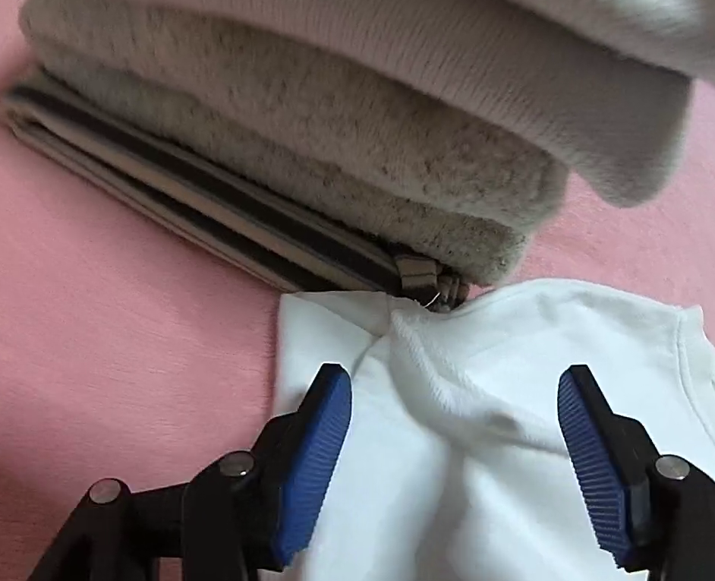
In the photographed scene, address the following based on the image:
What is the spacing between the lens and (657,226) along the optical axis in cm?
25.1

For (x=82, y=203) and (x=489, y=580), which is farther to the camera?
(x=82, y=203)

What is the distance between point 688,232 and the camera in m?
0.260

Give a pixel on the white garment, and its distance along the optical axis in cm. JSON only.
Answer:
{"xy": [503, 472], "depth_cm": 14.6}

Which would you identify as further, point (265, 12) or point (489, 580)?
point (489, 580)

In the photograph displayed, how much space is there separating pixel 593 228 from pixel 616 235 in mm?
19

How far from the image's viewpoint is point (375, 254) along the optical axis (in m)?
0.165

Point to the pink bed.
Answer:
(33, 348)

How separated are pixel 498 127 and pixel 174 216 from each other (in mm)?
113

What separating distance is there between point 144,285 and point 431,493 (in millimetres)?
117

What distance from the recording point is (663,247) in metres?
0.244

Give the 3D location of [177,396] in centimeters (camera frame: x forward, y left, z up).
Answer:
(13.9, 5.8, -3.4)

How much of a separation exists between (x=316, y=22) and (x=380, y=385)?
11.0cm

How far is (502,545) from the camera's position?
134mm

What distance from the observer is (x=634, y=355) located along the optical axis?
0.617 feet

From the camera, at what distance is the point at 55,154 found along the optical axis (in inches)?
6.06

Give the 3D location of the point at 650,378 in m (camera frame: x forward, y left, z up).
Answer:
(0.186, -0.135, -0.044)

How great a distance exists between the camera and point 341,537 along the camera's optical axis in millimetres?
129

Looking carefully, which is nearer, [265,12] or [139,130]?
[265,12]
